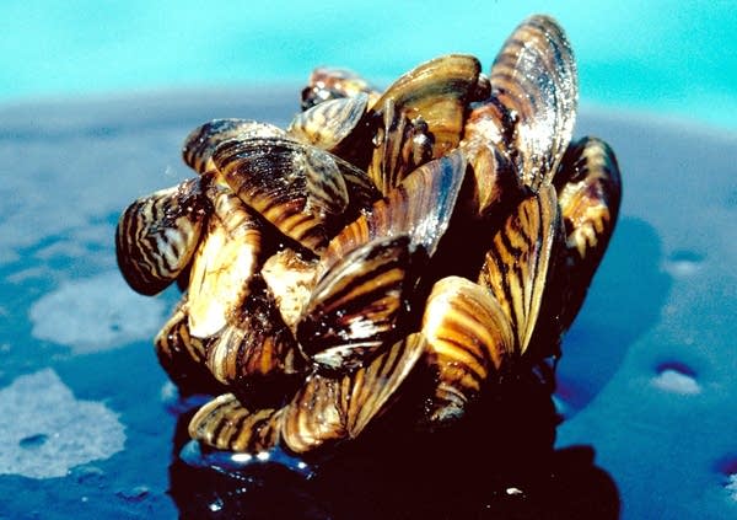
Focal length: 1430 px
1. I want to know how far the dark brown shell @ (537, 96) is from the camera.
198 mm
2. Please work out how wide the dark brown shell @ (537, 96) is.
12 mm
